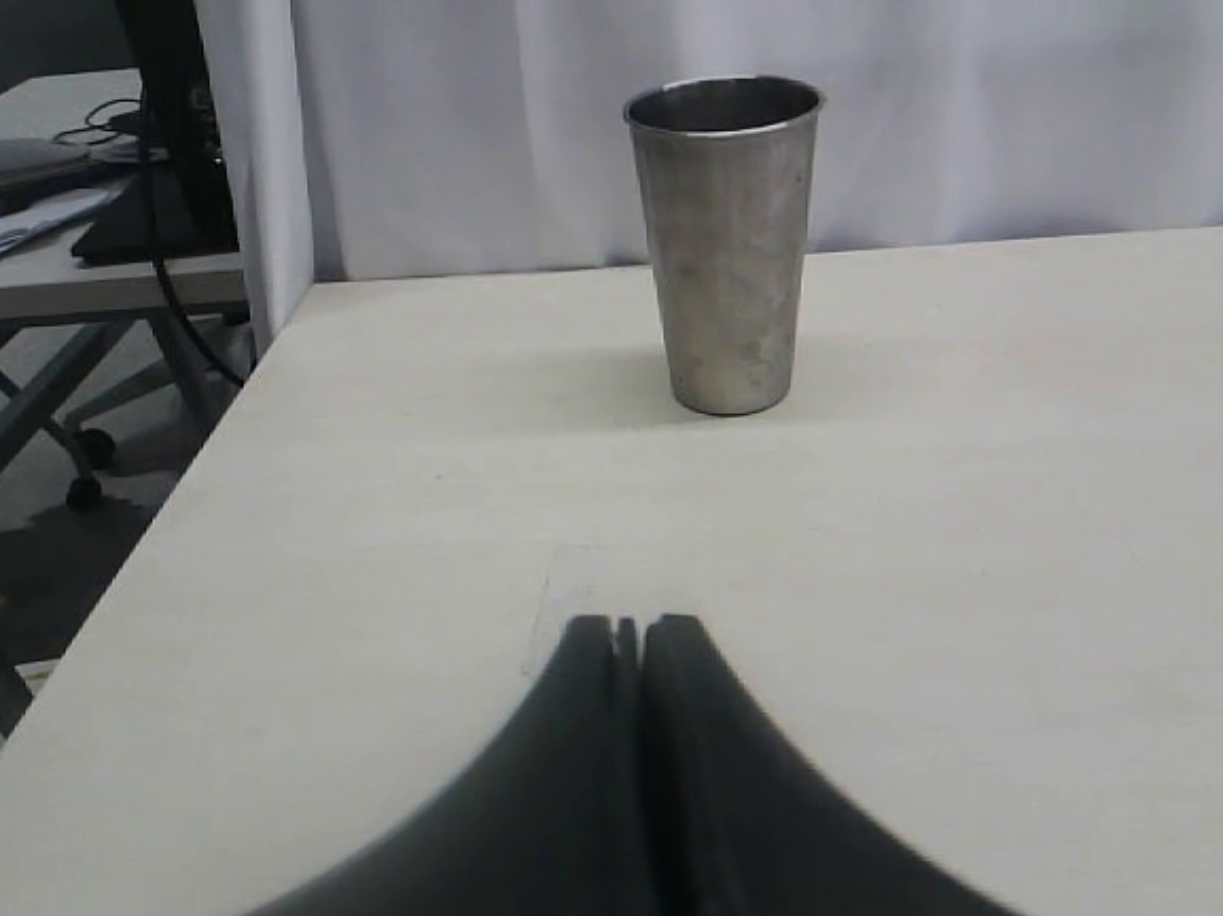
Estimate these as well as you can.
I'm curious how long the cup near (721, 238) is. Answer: 159mm.
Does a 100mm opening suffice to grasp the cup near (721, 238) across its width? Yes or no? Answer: Yes.
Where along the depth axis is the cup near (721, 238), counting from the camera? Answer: 458mm.
